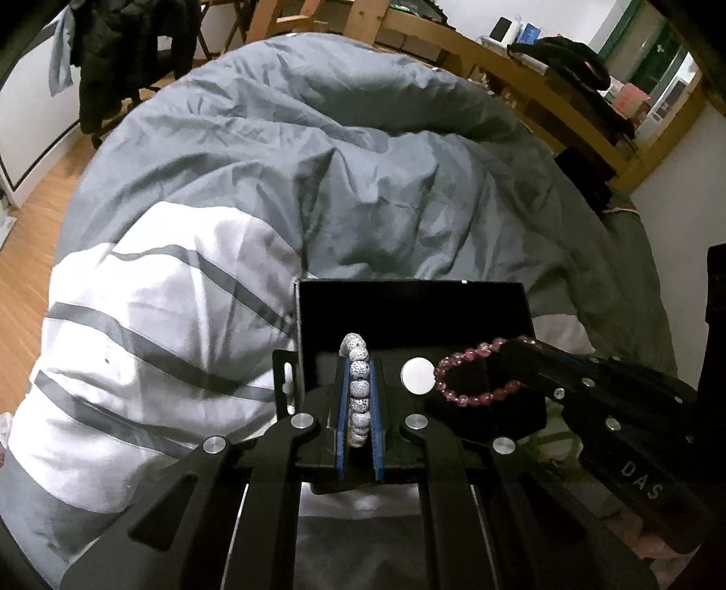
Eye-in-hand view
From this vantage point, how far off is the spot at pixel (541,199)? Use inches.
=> ~14.0 inches
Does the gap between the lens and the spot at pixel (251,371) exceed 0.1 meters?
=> yep
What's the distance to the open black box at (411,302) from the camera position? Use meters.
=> ~0.187 meters
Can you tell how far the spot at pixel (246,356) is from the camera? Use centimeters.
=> ~15.4 centimeters
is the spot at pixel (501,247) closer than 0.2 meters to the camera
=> nope
